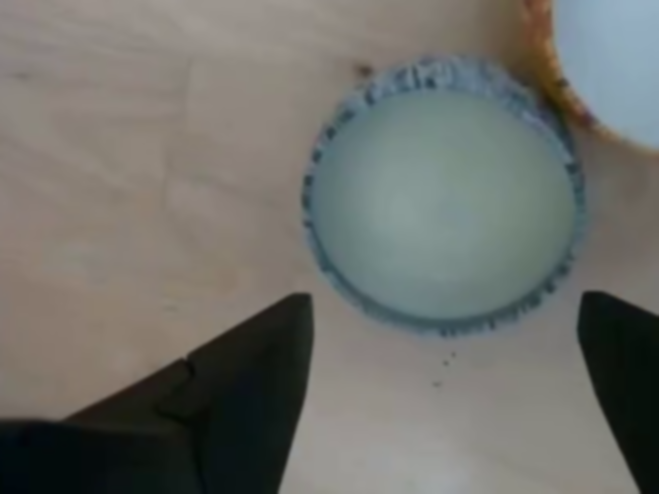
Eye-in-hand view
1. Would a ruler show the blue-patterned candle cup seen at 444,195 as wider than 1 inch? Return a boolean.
true
